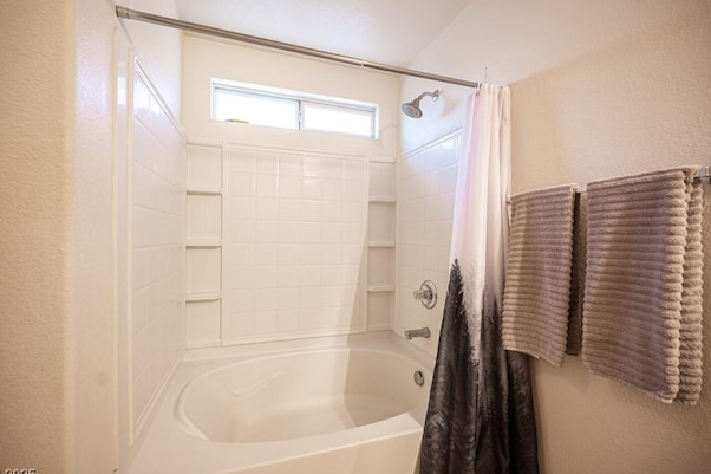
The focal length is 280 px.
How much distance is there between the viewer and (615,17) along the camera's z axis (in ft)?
2.88

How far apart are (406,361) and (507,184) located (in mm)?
1183

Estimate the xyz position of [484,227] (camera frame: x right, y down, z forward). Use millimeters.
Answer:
(509, -38, 1125)

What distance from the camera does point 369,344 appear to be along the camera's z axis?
2.01m

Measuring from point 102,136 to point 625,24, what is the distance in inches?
60.1

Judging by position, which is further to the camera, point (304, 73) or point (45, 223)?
point (304, 73)

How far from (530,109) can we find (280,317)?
1757 millimetres

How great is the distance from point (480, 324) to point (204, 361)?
157cm

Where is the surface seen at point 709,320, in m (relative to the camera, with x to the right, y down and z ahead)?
(0.85, 0.20, 0.70)

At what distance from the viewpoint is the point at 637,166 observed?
825 mm

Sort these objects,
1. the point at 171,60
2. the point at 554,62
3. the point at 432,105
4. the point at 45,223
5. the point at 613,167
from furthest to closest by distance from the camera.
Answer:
the point at 432,105 → the point at 171,60 → the point at 554,62 → the point at 613,167 → the point at 45,223

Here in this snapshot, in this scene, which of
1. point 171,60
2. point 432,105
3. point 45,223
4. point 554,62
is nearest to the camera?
point 45,223

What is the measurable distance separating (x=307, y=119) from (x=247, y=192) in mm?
683

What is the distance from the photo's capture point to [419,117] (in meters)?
1.76

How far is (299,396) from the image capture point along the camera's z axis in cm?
181

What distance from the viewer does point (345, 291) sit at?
200cm

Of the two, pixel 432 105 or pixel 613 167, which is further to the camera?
pixel 432 105

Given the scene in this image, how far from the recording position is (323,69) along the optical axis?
195 cm

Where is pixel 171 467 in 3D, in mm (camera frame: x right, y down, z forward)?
(-607, 758, 899)

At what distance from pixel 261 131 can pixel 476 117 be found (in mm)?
1308

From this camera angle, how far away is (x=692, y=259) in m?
0.69

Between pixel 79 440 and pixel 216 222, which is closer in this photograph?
pixel 79 440

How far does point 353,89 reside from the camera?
6.63ft
